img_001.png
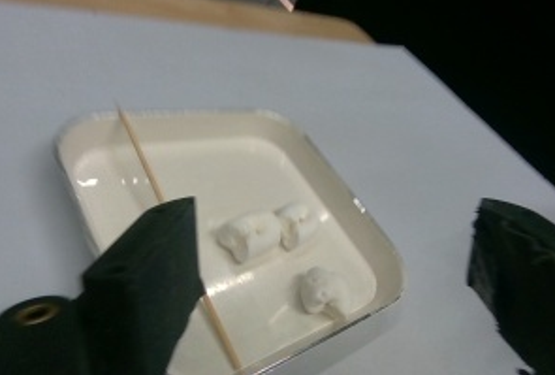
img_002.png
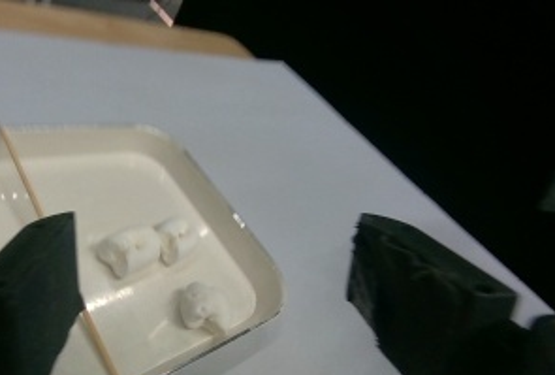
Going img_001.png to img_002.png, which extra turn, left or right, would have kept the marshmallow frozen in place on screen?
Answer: left
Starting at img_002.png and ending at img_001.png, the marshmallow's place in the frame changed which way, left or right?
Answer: right
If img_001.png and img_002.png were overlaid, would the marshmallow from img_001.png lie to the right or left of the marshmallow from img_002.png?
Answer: right
